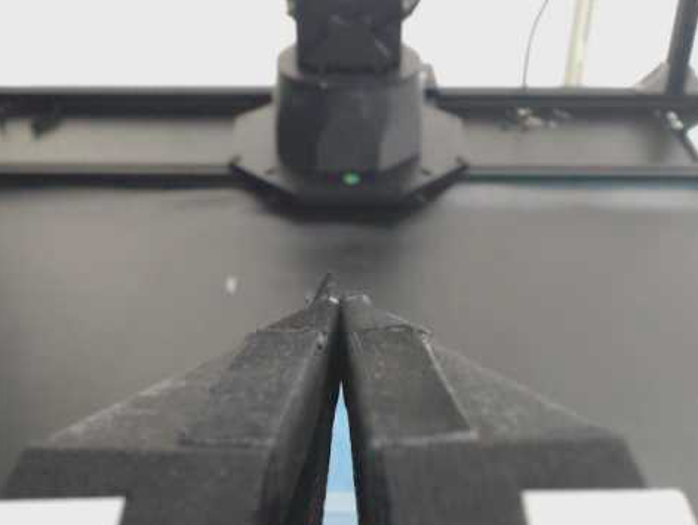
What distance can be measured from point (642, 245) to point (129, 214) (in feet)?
1.183

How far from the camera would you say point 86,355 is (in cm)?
52.8

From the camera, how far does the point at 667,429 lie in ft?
1.560

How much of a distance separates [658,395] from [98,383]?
299 mm

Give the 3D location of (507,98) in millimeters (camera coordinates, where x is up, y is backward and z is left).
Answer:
(149, -859, -144)

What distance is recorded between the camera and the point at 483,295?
58.5cm

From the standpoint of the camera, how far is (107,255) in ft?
2.058

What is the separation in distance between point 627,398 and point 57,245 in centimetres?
38.1

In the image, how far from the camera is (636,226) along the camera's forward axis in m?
0.668

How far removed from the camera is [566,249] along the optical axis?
2.091 feet

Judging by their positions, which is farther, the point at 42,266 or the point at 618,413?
the point at 42,266

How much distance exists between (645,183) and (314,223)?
26.4 cm

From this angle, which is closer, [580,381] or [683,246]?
[580,381]

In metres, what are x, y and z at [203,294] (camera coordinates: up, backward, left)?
(-0.020, -0.585, 0.090)

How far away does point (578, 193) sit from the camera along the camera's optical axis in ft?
2.343

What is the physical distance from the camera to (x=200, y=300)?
1.895ft

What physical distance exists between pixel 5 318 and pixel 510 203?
360 mm

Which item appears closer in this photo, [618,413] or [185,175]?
[618,413]

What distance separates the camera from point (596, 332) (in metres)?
0.550

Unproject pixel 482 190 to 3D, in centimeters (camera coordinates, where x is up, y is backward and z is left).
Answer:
(5.5, -71.7, -10.1)

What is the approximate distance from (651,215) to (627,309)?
0.445 feet
